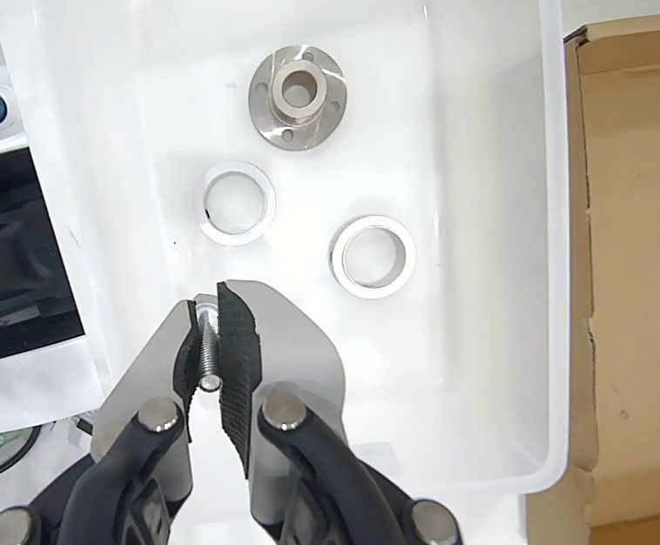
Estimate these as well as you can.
The depth of the threaded bolt at pixel [206, 356] is 11.6 cm.
Along the camera's viewing axis, the flanged hub at pixel [299, 94] is 23.8 cm out.
The estimated depth of the surface at [319, 88] from the camera is 23.2 cm.
The distance from the camera to the white tray at pixel [483, 319] is 28.8 cm.
